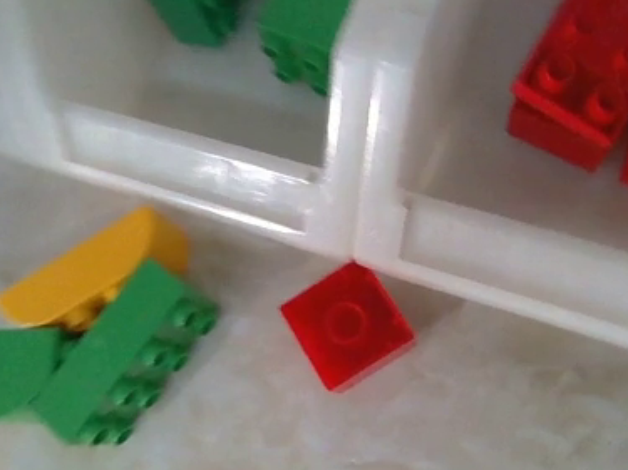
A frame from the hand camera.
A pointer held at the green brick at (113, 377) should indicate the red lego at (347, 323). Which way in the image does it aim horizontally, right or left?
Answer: right
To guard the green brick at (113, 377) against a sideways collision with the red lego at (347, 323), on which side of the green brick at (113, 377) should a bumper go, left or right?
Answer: right
